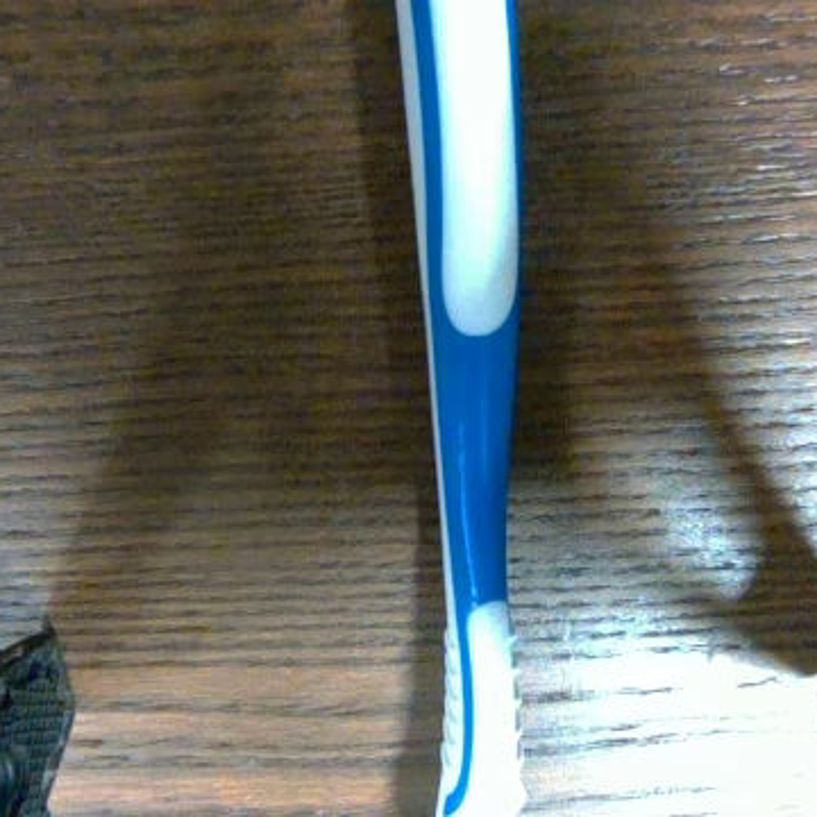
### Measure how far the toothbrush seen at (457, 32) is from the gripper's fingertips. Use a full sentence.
The distance from the fingertips to the toothbrush seen at (457, 32) is 2.9 in.

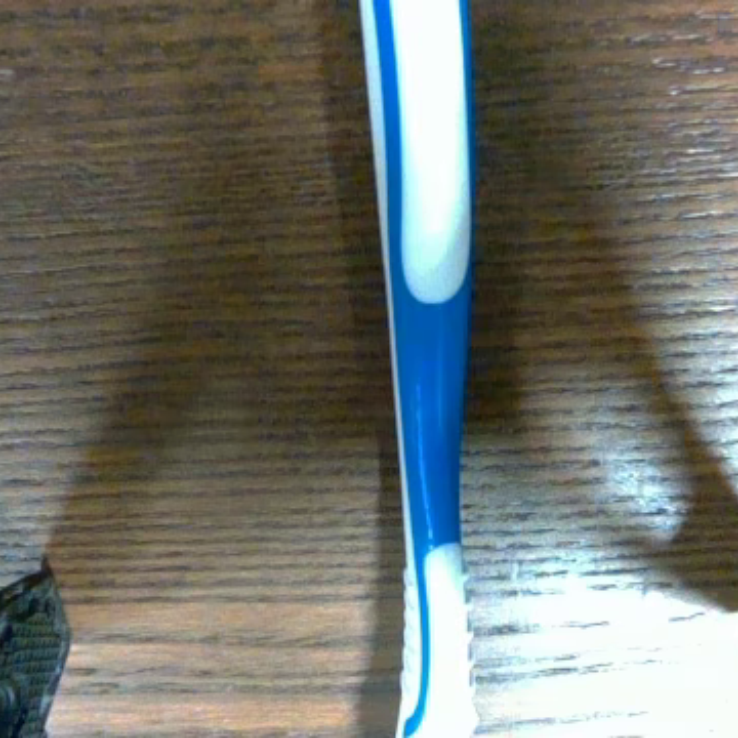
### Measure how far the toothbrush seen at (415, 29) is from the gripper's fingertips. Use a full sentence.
The distance from the fingertips to the toothbrush seen at (415, 29) is 2.9 in.

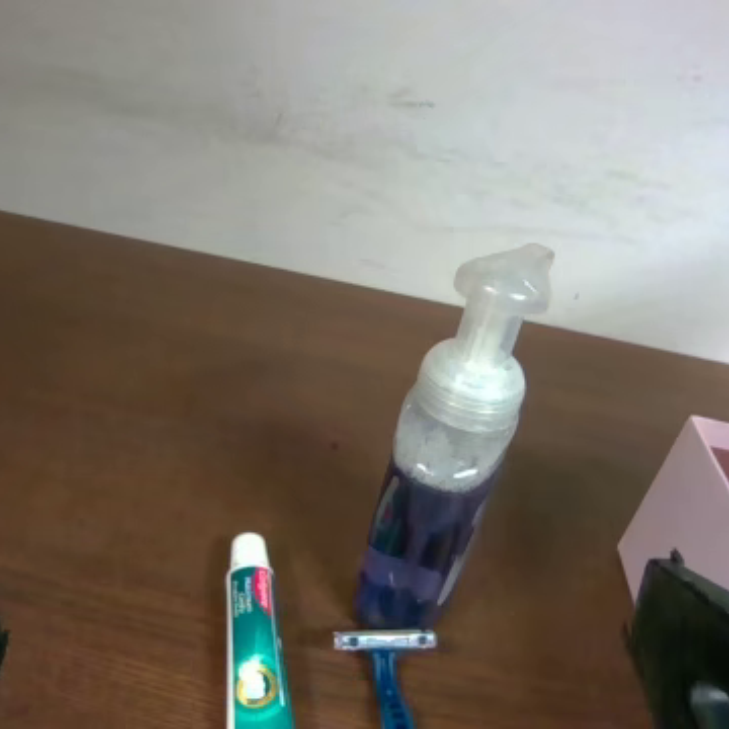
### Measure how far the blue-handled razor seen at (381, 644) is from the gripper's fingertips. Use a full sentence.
The distance from the fingertips to the blue-handled razor seen at (381, 644) is 8.3 in.

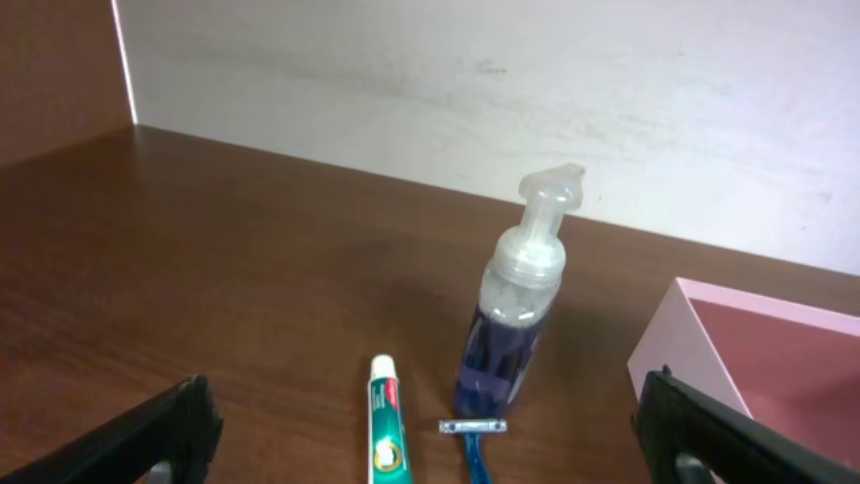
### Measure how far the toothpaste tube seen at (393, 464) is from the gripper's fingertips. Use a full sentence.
The distance from the fingertips to the toothpaste tube seen at (393, 464) is 7.0 in.

